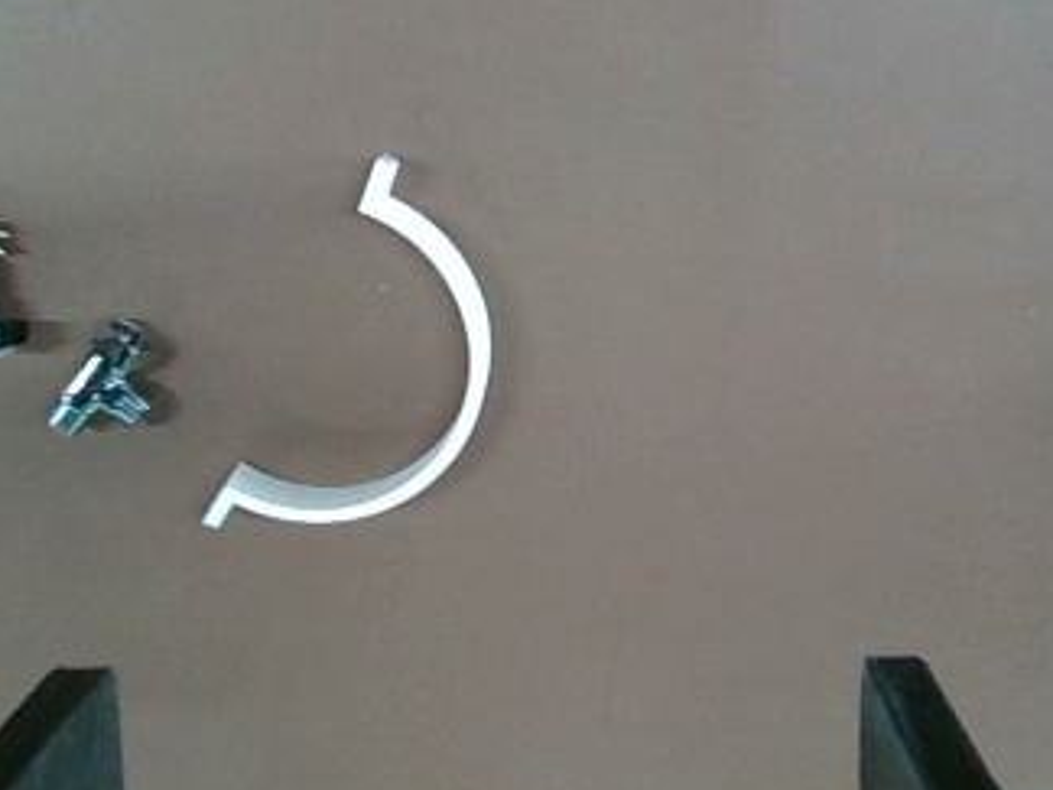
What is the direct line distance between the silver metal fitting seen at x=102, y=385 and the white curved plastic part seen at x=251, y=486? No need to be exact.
~3 inches

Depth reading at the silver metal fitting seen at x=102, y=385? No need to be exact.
~23 inches

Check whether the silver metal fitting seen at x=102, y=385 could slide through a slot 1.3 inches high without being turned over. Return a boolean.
True

